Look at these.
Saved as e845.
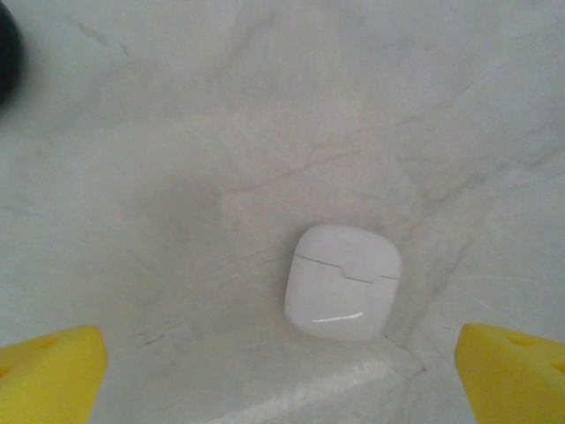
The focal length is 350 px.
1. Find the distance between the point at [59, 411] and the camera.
0.079 meters.
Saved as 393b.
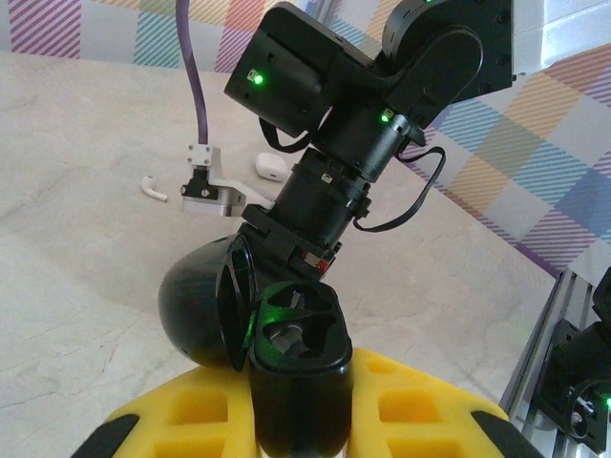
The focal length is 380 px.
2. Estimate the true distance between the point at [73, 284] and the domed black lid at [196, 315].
0.265 meters.
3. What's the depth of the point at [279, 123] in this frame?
0.249 meters.
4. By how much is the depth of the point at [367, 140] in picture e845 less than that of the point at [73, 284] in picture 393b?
0.124 meters.
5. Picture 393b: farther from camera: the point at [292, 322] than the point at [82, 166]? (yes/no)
No.
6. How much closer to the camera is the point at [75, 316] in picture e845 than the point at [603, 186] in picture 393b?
0.505 meters.
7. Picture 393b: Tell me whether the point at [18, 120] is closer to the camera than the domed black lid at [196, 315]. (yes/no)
No.
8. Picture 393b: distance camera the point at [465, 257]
0.563 meters.
